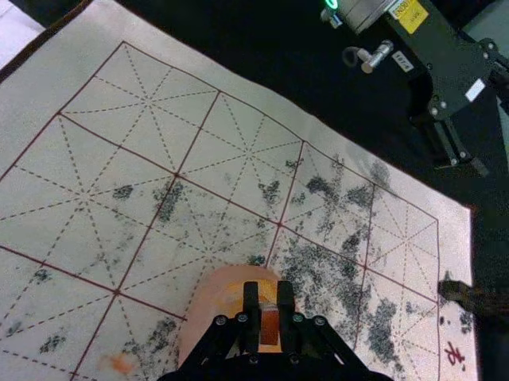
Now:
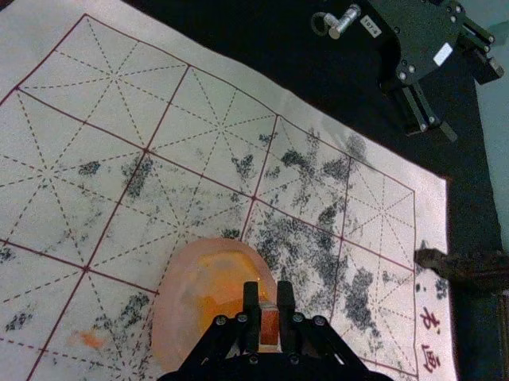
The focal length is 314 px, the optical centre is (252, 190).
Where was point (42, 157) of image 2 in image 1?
[79, 181]
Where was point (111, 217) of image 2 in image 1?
[142, 241]
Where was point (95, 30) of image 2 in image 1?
[132, 57]
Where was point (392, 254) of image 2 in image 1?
[415, 285]
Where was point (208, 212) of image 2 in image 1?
[235, 238]
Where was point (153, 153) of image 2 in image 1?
[183, 178]
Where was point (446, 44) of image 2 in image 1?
[478, 80]
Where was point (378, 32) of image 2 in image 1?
[410, 67]
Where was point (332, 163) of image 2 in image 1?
[356, 190]
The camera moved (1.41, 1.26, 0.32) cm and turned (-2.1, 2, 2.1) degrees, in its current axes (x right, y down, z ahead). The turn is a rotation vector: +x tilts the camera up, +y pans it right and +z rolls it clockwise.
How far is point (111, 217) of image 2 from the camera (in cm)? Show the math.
Same point in image 1: (142, 241)
Lens distortion: small
Without the rotation = (142, 241) rotated by (2.1, -2, -2.1) degrees = (132, 234)
Shift in x = 132 − 111 = 21 px
Pixels from centre = 132 − 252 = -120 px
Depth = (focal length × move right − pixels from centre × move ahead) / shift = (314 × 1.41 − (-120) × 0.32) / 21 = (442.74 − (-38.4)) / 21 = 481.14 / 21 = 22.9 cm
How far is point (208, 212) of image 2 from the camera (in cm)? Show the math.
Same point in image 1: (235, 238)
Lens distortion: small
Without the rotation = (235, 238) rotated by (2.1, -2, -2.1) degrees = (226, 227)
Shift in x = 226 − 208 = 18 px
Pixels from centre = 226 − 252 = -26 px
Depth = (focal length × move right − pixels from centre × move ahead) / shift = (314 × 1.41 − (-26) × 0.32) / 18 = (442.74 − (-8.32)) / 18 = 451.06 / 18 = 25.1 cm
